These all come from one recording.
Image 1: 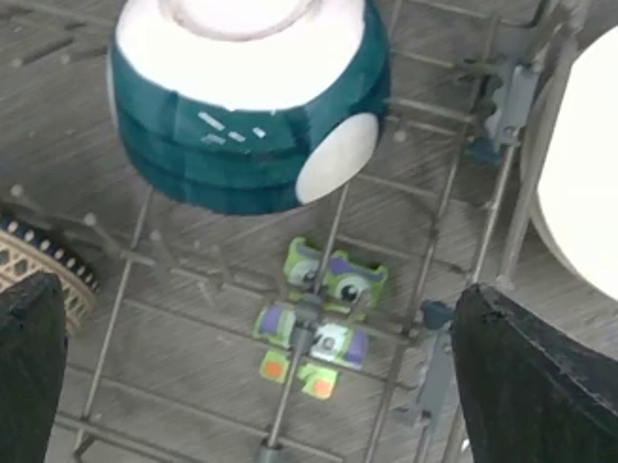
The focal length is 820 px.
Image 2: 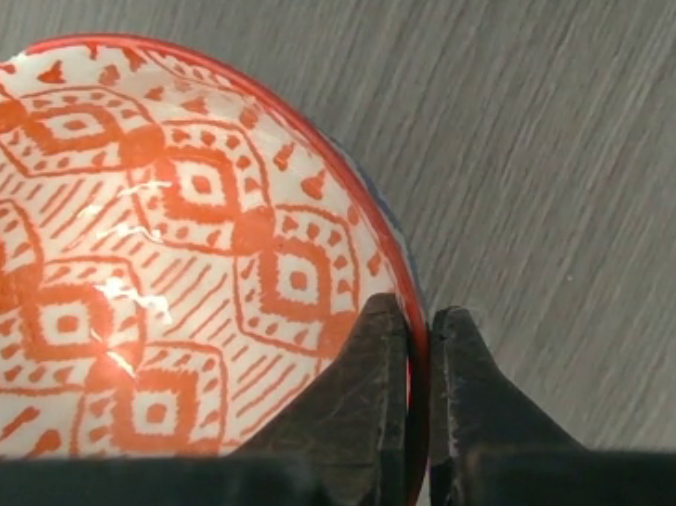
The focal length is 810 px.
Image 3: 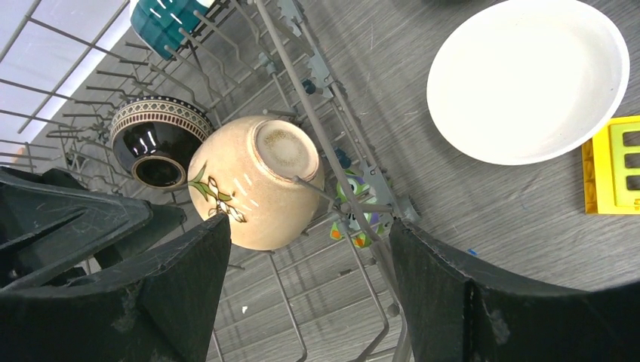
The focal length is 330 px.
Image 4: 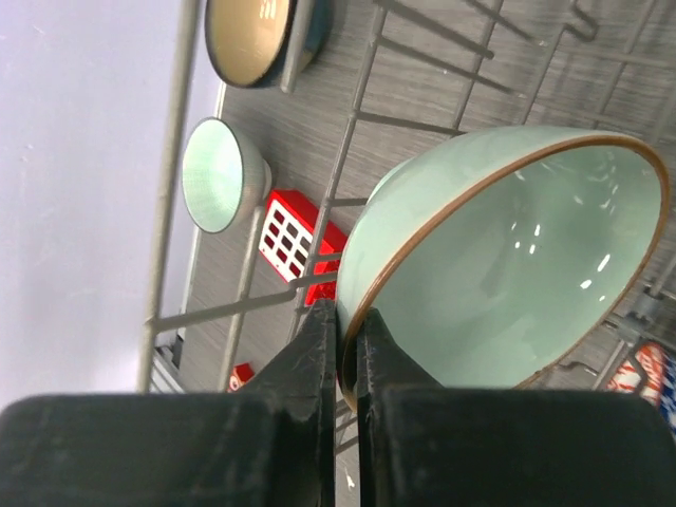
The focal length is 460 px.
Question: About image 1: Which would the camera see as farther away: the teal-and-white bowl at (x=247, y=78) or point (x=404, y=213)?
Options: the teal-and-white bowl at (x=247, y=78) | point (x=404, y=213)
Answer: point (x=404, y=213)

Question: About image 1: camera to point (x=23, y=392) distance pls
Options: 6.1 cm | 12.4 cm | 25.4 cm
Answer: 12.4 cm

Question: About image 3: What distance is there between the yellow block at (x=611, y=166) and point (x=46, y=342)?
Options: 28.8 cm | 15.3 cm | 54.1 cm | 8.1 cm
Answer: 28.8 cm

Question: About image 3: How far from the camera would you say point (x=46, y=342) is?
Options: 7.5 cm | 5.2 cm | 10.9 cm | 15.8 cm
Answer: 5.2 cm

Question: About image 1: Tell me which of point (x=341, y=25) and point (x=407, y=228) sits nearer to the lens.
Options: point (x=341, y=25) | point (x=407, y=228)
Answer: point (x=341, y=25)

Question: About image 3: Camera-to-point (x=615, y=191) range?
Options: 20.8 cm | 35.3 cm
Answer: 20.8 cm

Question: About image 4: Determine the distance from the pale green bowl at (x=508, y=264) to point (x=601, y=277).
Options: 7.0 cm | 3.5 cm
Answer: 3.5 cm

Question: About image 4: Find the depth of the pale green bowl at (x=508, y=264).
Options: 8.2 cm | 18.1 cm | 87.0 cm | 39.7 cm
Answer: 18.1 cm

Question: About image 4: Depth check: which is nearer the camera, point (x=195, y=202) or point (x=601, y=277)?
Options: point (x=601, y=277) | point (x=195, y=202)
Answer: point (x=601, y=277)

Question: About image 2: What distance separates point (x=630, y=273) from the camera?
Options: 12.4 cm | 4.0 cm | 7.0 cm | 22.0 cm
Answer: 22.0 cm

